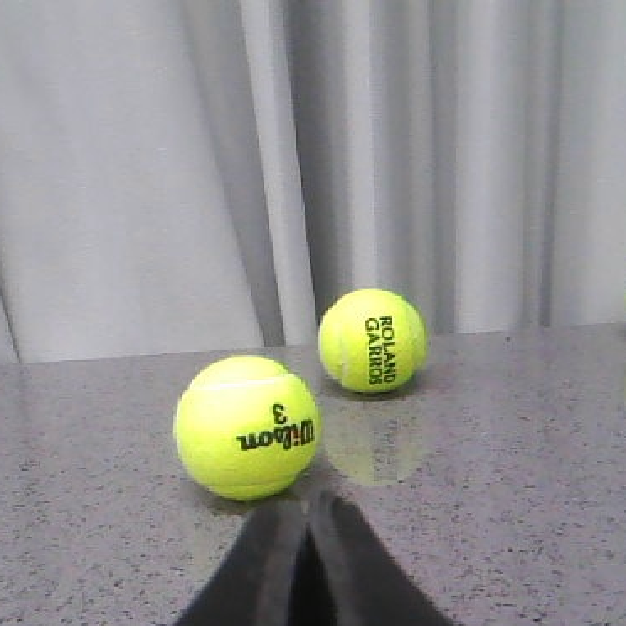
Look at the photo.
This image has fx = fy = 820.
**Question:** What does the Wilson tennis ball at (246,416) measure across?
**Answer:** About 2.6 in.

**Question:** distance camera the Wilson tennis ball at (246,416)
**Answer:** Maybe 14.2 in.

